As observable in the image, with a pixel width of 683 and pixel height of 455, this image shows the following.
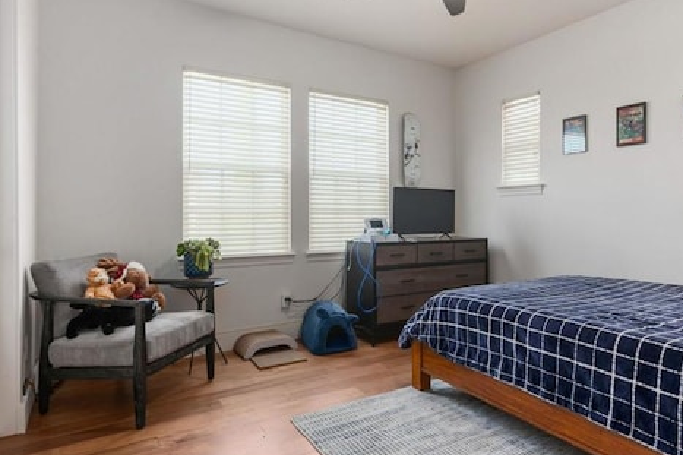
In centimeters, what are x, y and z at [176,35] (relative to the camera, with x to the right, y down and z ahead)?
(-121, -141, 327)

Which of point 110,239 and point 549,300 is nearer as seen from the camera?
point 549,300

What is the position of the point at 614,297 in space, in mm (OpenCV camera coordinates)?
(1497, 381, 2377)

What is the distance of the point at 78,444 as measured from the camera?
7.17 ft

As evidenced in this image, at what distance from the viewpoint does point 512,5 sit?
3182 mm

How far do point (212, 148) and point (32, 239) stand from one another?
4.29ft

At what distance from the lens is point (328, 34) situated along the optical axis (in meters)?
3.81

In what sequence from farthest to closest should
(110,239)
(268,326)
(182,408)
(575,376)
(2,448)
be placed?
(268,326) > (110,239) > (182,408) > (2,448) > (575,376)

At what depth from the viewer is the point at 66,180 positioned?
2956 mm

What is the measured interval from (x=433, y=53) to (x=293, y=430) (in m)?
3.51

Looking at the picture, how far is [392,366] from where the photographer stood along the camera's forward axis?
3190mm

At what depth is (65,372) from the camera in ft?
7.78

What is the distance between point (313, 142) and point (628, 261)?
8.68 ft

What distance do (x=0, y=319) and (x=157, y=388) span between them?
953 mm

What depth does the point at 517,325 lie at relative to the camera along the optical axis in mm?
2077

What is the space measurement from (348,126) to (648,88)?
2355 millimetres

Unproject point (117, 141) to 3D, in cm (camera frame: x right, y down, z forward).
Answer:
(-152, -60, 310)

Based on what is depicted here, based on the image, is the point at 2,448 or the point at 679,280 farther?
the point at 679,280

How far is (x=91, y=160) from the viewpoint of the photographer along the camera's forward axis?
303cm

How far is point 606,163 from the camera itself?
3.30 meters

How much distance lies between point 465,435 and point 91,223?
104 inches

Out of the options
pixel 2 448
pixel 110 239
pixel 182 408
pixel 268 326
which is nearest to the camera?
pixel 2 448
